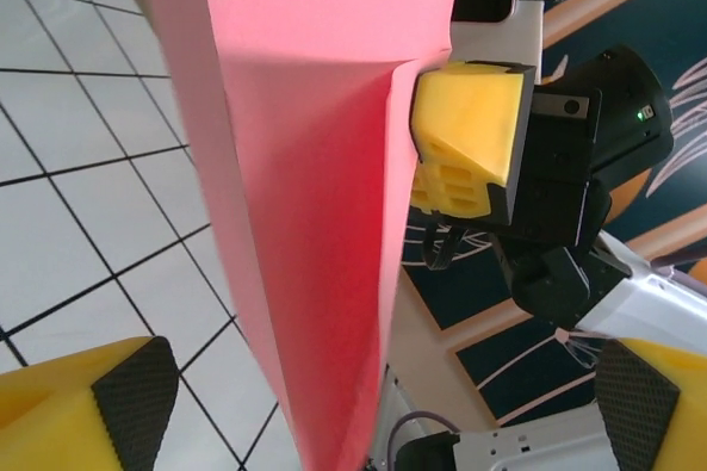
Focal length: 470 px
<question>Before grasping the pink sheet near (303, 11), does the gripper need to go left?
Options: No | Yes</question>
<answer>Yes</answer>
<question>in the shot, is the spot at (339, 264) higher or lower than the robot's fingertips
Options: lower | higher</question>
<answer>higher</answer>
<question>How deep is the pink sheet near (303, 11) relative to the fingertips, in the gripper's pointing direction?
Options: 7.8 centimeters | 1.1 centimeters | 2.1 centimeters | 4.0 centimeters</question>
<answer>2.1 centimeters</answer>
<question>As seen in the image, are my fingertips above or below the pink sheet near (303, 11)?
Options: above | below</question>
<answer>below</answer>
